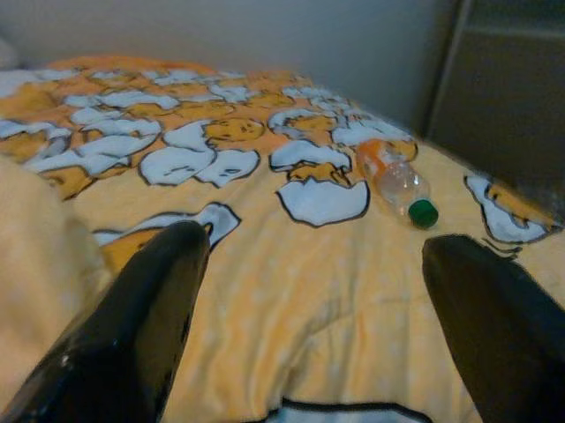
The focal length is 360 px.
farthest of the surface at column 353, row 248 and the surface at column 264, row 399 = The surface at column 353, row 248
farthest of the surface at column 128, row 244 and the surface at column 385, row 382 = The surface at column 128, row 244
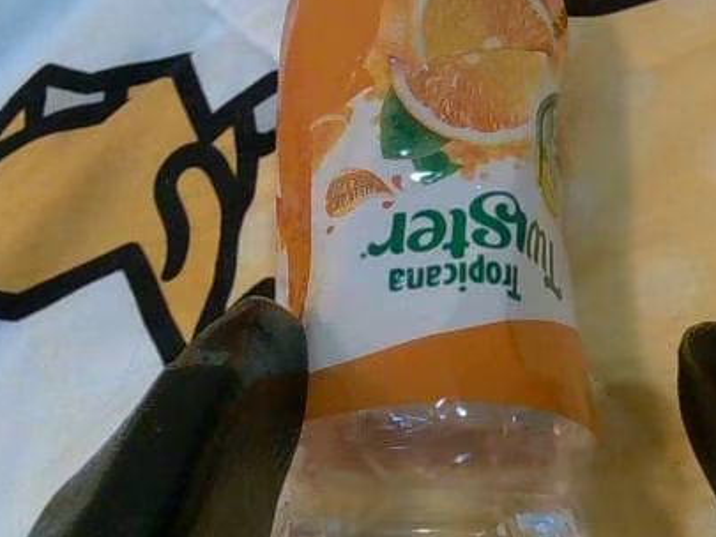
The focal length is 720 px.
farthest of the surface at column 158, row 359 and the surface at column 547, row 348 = The surface at column 158, row 359
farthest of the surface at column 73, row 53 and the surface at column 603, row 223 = The surface at column 73, row 53
